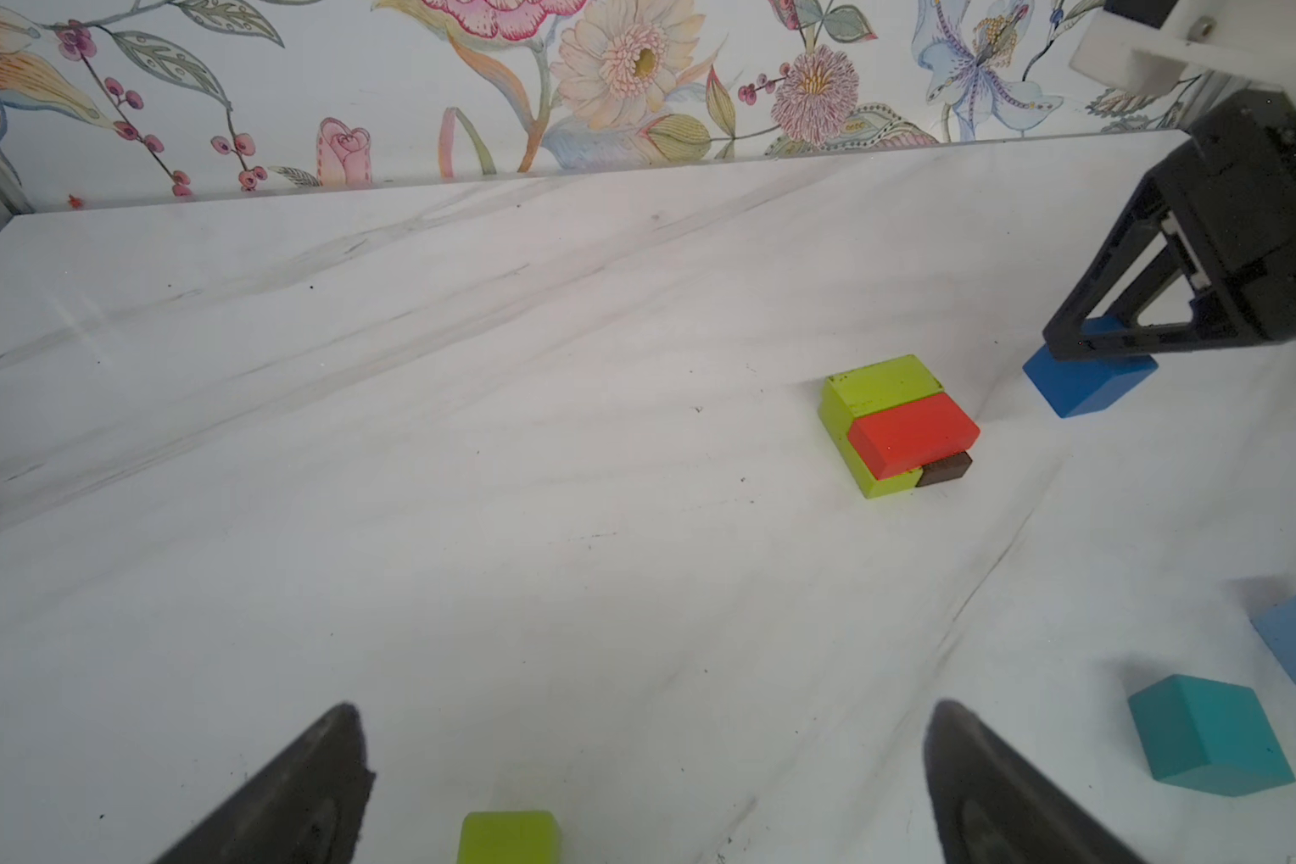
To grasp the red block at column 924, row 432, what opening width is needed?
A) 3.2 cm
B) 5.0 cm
A
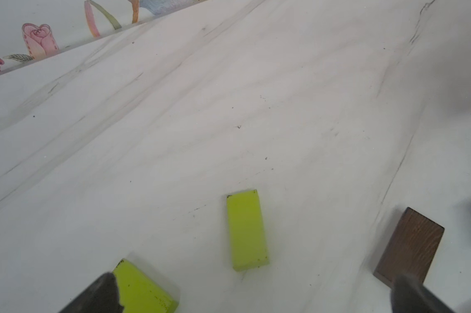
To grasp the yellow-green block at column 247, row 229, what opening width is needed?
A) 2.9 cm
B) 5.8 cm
A
